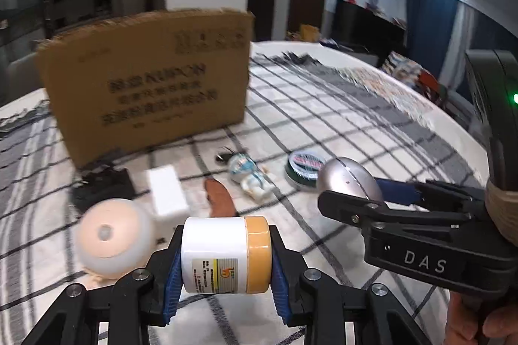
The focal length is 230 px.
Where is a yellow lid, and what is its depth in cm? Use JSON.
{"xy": [259, 255], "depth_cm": 9.4}
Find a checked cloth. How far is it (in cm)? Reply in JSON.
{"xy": [322, 129], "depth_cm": 32.0}
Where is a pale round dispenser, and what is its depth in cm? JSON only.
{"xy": [114, 243], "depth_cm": 14.6}
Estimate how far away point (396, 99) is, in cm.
47.5
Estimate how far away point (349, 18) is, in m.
2.48
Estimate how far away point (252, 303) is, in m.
0.15
